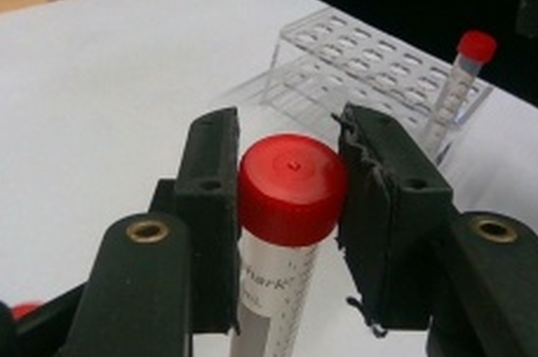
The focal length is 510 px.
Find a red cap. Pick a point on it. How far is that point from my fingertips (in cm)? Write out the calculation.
Where the fingertips would meet: pixel (285, 168), depth ≈ 11.4 cm
Red cap: pixel (292, 170), depth ≈ 9.1 cm
Forward = object depth - fingertip depth = 9.1 - 11.4 = -2.3 cm
Right of the fingertips ≈ -0.1 cm
Down from the fingertips ≈ -0.1 cm
Distance = √(forward² + right² + down²) = √((-2.3)² + (-0.1)² + (-0.1)²) = 2.3 cm
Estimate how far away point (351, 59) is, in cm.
39.4
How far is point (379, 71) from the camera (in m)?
0.387
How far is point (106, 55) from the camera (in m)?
0.459
